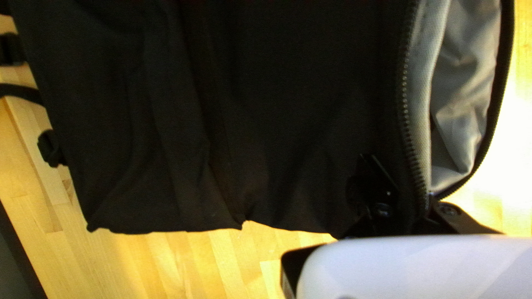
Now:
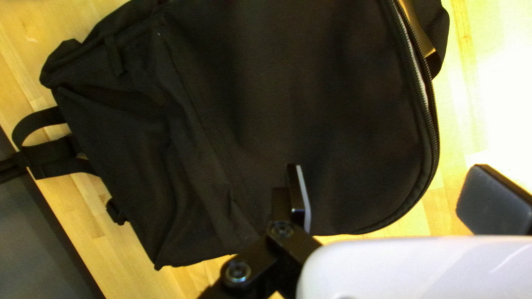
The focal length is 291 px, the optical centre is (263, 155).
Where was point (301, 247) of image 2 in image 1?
on the gripper
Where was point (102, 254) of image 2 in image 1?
[56, 252]
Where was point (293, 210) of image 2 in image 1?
on the gripper
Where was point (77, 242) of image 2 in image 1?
[25, 235]
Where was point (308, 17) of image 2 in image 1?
out of view
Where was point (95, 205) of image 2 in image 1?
[55, 192]
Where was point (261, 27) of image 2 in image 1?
out of view
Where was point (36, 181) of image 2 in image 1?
out of view
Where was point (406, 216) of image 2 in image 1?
hidden
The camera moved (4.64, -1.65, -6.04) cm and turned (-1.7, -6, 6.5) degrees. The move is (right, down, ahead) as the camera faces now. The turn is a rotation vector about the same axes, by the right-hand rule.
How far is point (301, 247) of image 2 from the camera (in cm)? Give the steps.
Match in image 1: it moves with the camera, so can't triangulate
Depth ~ 9.6 cm
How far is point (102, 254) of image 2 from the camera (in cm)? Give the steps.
Match in image 1: (56, 252)
Lens distortion: small
With the camera's turn undone = (56, 252) rotated by (1.7, 6, -6.5) degrees = (111, 256)
Disparity in x = 111 - 102 = 9 px, too small to triangulate
Depth ~ 49.8 cm
